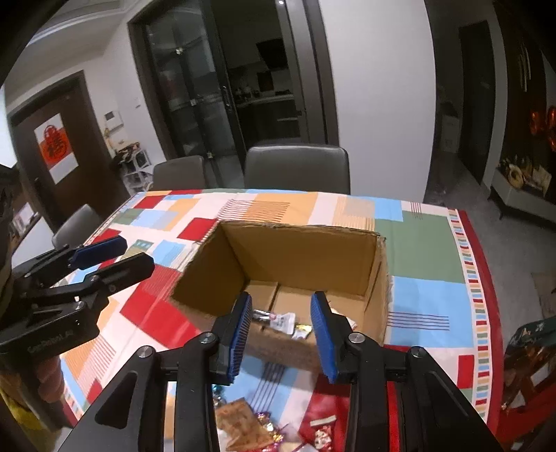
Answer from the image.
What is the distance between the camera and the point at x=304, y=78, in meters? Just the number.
1.14
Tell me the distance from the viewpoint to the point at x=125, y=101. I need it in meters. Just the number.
1.36
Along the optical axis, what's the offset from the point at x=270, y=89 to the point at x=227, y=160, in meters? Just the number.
-1.34
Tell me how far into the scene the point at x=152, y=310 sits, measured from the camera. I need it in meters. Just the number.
0.40
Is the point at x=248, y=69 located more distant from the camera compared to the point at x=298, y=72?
yes
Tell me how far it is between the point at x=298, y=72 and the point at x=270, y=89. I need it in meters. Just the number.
2.43
